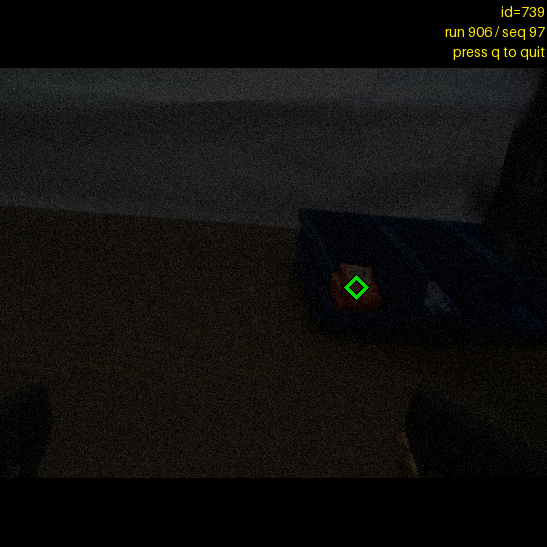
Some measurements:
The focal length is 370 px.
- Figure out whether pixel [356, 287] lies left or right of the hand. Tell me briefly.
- Right!
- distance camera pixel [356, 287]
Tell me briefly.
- Roughly 39.3 cm from the viewpoint.
